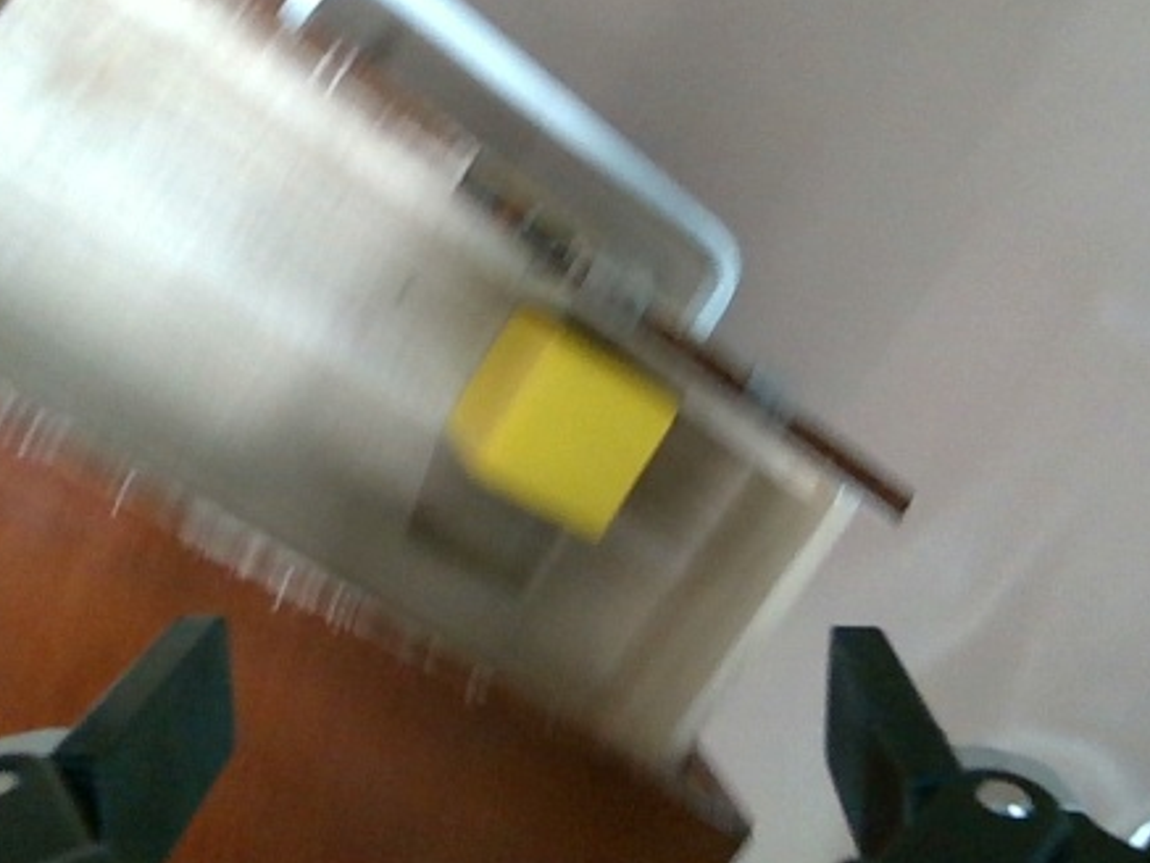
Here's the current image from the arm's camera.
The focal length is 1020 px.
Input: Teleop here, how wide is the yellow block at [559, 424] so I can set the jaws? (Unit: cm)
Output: 6.1 cm
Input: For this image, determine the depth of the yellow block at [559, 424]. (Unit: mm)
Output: 310 mm
